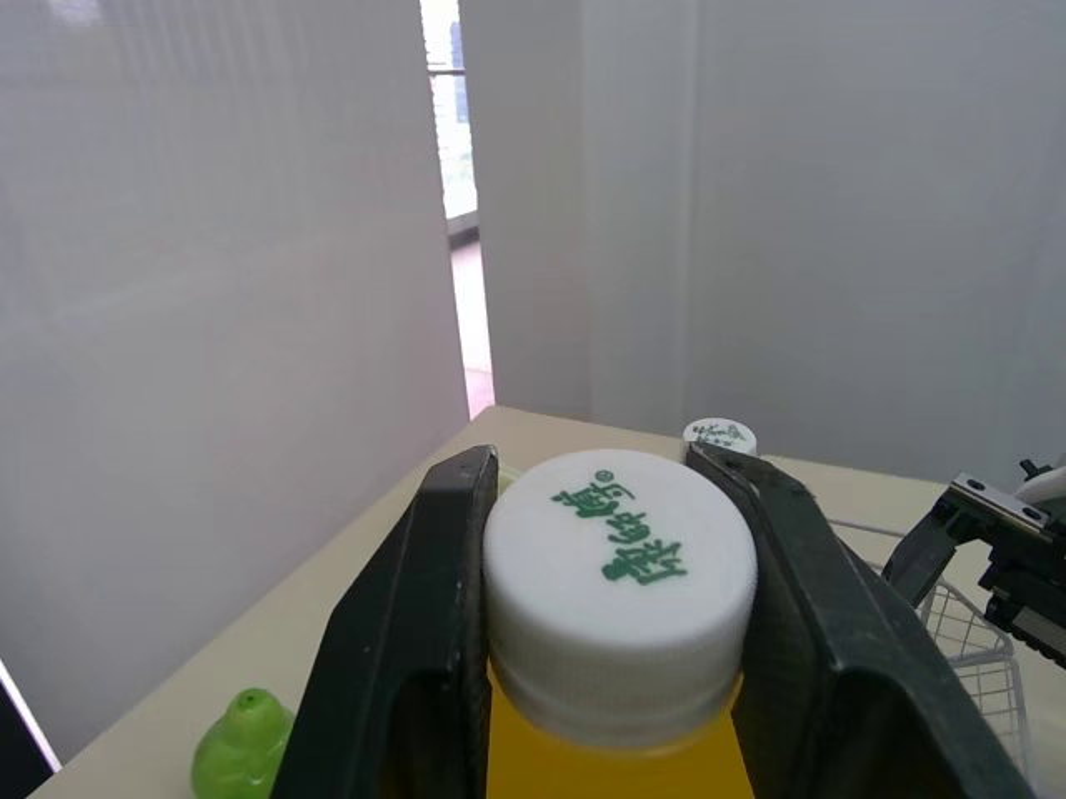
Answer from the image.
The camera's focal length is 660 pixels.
Measured side to side, is the white cap at [620, 556] larger than 40 mm? -> No
Looking at this photo, what's the depth of the white cap at [620, 556]? Tell me briefly. -> It's about 70 mm away.
